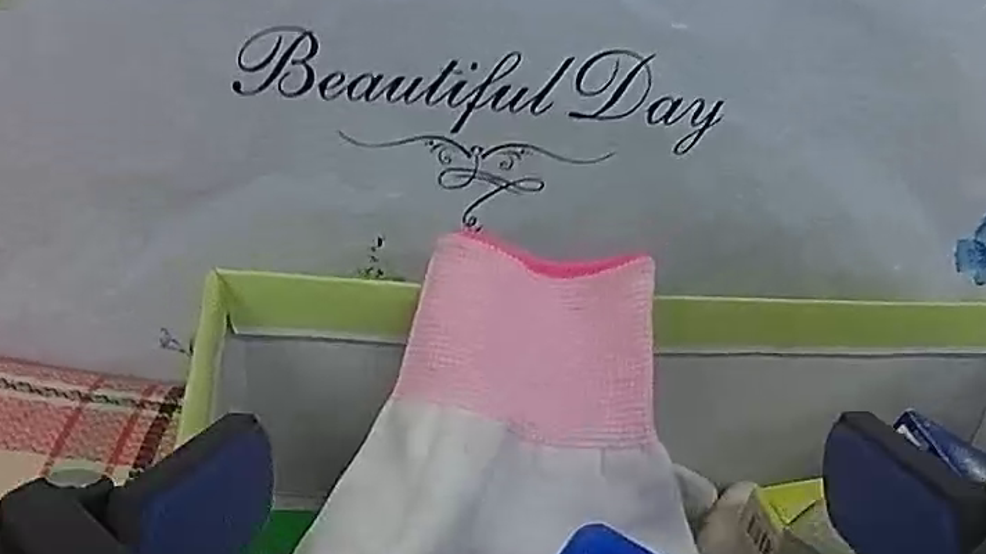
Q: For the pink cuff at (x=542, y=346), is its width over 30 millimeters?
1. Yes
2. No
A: 1
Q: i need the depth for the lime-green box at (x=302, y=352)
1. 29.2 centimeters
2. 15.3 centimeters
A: 1
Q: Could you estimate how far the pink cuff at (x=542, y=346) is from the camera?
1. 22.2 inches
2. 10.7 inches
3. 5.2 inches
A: 2
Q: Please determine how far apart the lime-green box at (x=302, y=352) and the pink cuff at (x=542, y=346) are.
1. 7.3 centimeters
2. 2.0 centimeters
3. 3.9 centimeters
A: 1
